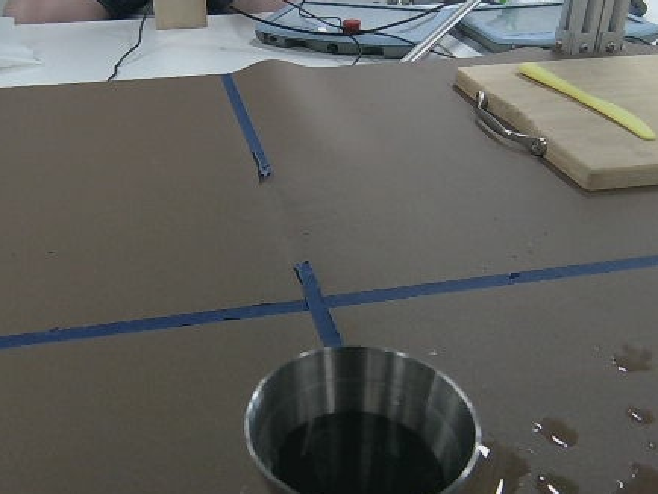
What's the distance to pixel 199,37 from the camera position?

47.1 in

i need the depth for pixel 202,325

14.2 in

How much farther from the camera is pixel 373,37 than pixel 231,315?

28.7 in

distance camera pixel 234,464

11.2 in

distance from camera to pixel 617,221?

18.2 in

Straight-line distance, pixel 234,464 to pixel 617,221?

11.9 in

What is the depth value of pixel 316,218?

18.0 in

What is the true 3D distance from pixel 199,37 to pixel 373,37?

12.3 in

